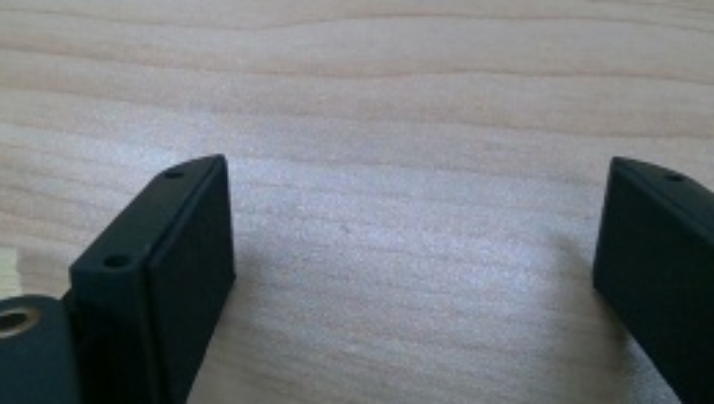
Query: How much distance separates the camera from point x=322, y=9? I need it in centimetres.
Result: 13.3 cm
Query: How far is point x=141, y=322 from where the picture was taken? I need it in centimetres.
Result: 6.2 cm
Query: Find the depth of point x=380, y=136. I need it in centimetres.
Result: 11.8 cm
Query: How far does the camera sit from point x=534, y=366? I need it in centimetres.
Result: 9.7 cm
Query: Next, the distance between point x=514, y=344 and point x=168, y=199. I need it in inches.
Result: 2.4 in
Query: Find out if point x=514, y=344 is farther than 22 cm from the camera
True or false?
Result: false
